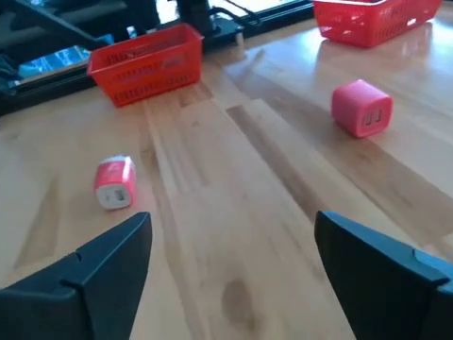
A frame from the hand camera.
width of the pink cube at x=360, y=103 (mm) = 52
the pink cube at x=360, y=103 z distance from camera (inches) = 9.6
